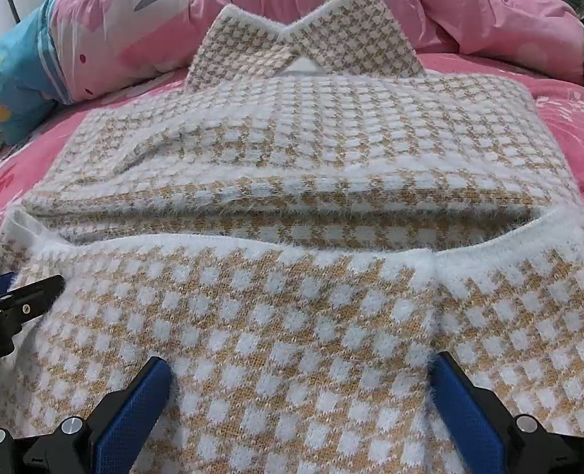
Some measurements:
**The spot at [391, 68] and the spot at [415, 310]: which one is nearer to the camera?
(1) the spot at [415, 310] (2) the spot at [391, 68]**
1

**Seen from the camera, which is farther off, the spot at [225, 162] or the spot at [306, 340]?
(1) the spot at [225, 162] (2) the spot at [306, 340]**
1

**The spot at [240, 154] is how far from the camera?
(1) 0.073m (2) 0.162m (3) 0.108m**
2

**Could you figure out which of the spot at [360, 67] and the spot at [51, 393] is farther away?
(1) the spot at [360, 67] (2) the spot at [51, 393]**
1

**If I drew a straight line from the spot at [225, 162] to the spot at [51, 393], how long would it be?
(1) 0.143m (2) 0.635m (3) 0.301m (4) 1.340m**
1

**Let me check the distance from the spot at [360, 67] to the spot at [306, 340].
(1) 0.256m (2) 0.542m**
1

